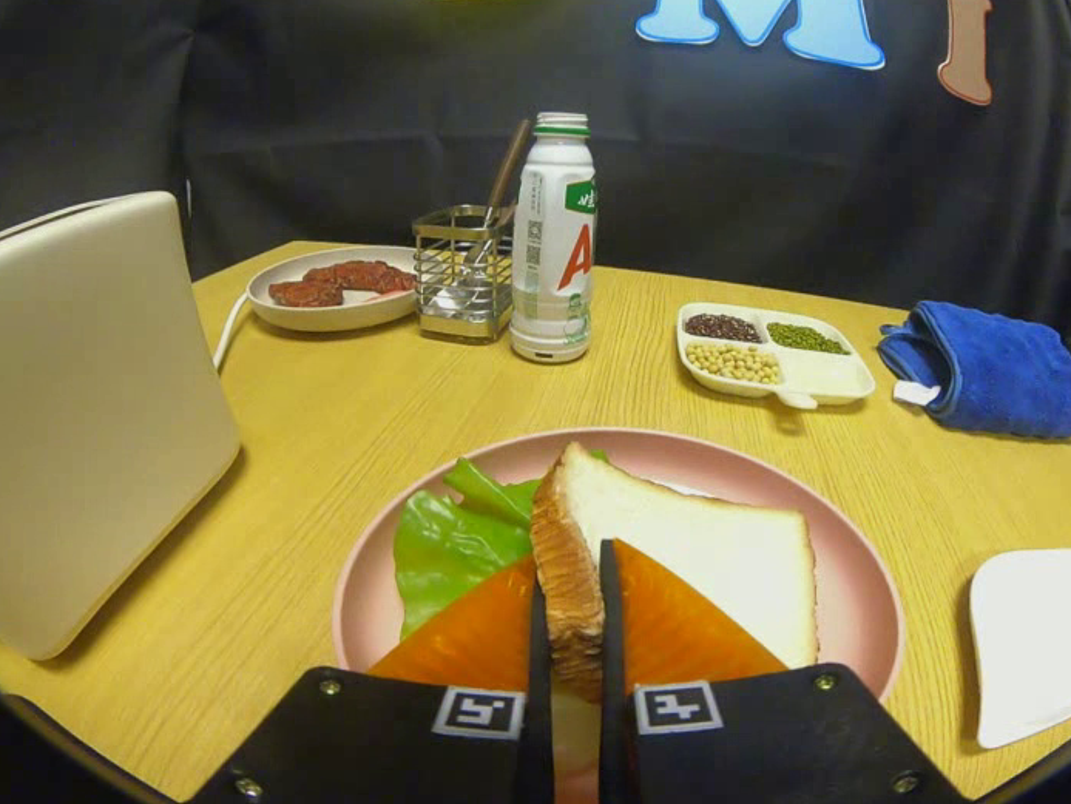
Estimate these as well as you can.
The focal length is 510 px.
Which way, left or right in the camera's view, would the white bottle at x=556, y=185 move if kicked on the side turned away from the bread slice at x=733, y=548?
right

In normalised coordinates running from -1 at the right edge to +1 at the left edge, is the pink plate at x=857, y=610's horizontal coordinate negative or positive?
negative

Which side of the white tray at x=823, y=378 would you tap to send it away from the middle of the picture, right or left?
left

